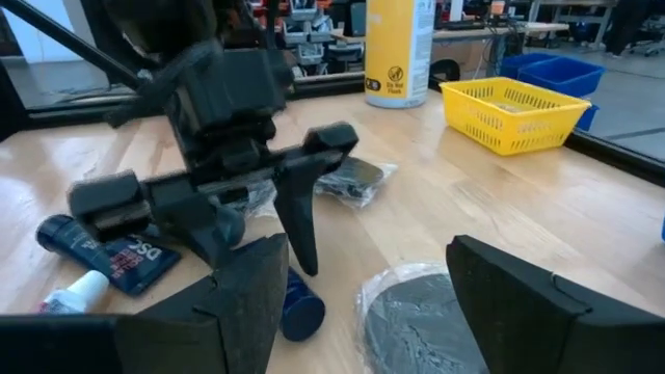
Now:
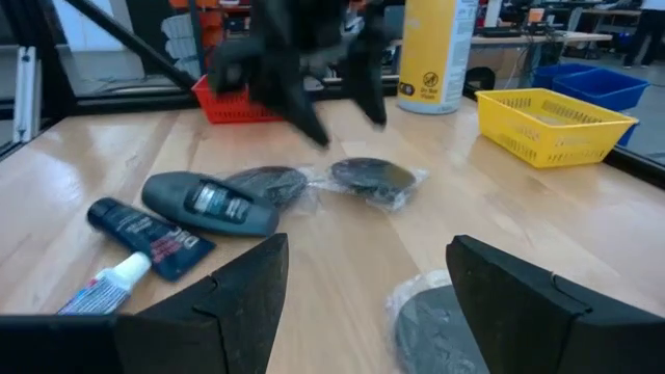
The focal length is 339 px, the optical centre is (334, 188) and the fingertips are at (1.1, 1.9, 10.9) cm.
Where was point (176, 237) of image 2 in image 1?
[136, 250]
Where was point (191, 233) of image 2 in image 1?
[153, 245]
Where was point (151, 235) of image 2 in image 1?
[109, 250]
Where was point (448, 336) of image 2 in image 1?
[418, 329]
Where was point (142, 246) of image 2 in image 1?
[100, 263]
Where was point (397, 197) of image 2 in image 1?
[365, 193]
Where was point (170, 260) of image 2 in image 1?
[131, 274]
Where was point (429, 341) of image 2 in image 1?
[400, 336]
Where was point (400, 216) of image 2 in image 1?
[368, 212]
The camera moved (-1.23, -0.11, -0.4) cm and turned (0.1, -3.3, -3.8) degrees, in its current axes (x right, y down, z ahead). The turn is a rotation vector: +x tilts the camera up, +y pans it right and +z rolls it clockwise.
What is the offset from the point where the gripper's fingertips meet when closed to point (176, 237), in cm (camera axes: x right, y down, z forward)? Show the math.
Match in image 1: (136, 250)
Lens distortion: small
Without the rotation = (136, 250) rotated by (-0.1, 3.3, 3.8) degrees = (158, 236)
Shift in x = 158 - 176 = -18 px
Pixels from centre = 158 - 334 = -176 px
Depth = (focal length * move right - pixels from centre * move ahead) / shift = (339 * (-1.23) - (-176) * (-0.4)) / (-18) = (-416.97 - 70.4) / (-18) = -487.37 / (-18) = 27.1 cm
Right of the camera = (x - centre x) * depth / focal length = (176 - 334) * 27.1 / 339 = -12.6 cm
Down from the camera = (y - centre y) * depth / focal length = (237 - 188) * 27.1 / 339 = 3.9 cm
From the fingertips = (right, down, depth) - fingertips = (-12.6, 3.9, 27.1) - (1.1, 1.9, 10.9) = (-13.7, 2.0, 16.2) cm
Is that point where the fingertips would close? no
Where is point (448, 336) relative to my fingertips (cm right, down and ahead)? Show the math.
Match in image 1: (418, 329)
Lens distortion: small
Without the rotation = (418, 329) rotated by (-0.1, 3.3, 3.8) degrees = (429, 338)
Shift in x = 429 - 448 = -19 px
Pixels from centre = 429 - 334 = 95 px
Depth = (focal length * move right - pixels from centre * move ahead) / shift = (339 * (-1.23) - 95 * (-0.4)) / (-19) = (-416.97 - (-38)) / (-19) = -378.97 / (-19) = 19.9 cm
Right of the camera = (x - centre x) * depth / focal length = (448 - 334) * 19.9 / 339 = 6.7 cm
Down from the camera = (y - centre y) * depth / focal length = (336 - 188) * 19.9 / 339 = 8.7 cm
From the fingertips = (right, down, depth) - fingertips = (6.7, 8.7, 19.9) - (1.1, 1.9, 10.9) = (5.6, 6.8, 9.0) cm
Is that point where the fingertips would close? no
